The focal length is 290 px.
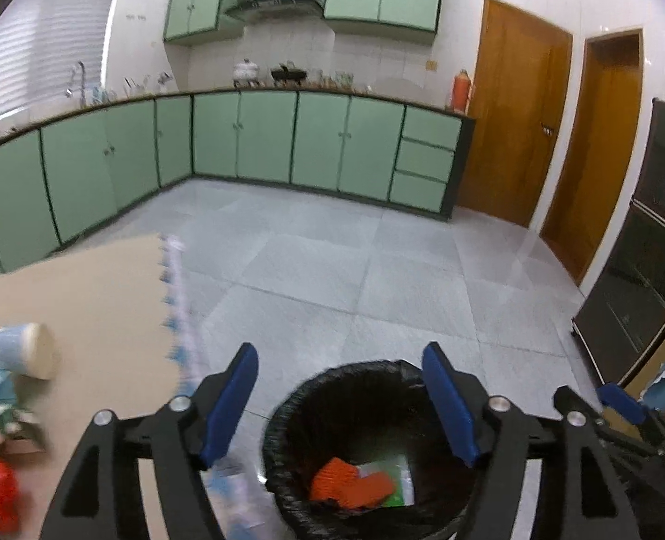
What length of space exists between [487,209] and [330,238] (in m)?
1.757

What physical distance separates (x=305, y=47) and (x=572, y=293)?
2828mm

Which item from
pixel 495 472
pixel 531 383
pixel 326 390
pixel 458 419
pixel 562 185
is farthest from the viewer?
pixel 562 185

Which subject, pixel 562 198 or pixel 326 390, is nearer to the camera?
pixel 326 390

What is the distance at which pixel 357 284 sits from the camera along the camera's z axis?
3.943 ft

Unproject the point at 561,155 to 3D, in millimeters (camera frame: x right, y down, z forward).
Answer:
(2067, -1068, 1856)

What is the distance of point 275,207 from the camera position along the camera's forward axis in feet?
5.950

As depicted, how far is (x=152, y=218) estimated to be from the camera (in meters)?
1.547

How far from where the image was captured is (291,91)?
5.700 feet

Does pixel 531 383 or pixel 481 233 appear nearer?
pixel 531 383

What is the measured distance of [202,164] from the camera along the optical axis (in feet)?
7.172

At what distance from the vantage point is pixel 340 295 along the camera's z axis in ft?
3.695

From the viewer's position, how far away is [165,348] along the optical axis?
206mm

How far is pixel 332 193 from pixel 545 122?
2.096m

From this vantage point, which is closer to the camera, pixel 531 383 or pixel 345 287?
pixel 531 383

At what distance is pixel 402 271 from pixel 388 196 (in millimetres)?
846

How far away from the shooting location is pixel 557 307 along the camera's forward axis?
4.026ft

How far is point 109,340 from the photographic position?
200 mm

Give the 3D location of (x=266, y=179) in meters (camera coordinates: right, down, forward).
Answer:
(-0.515, -0.707, 2.138)

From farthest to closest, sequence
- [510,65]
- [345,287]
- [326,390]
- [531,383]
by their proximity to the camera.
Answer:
1. [510,65]
2. [345,287]
3. [531,383]
4. [326,390]

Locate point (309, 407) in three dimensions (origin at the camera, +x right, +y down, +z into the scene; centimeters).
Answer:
(-3.6, 21.2, 41.1)

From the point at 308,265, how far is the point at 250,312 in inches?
15.18

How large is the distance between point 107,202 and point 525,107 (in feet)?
10.885
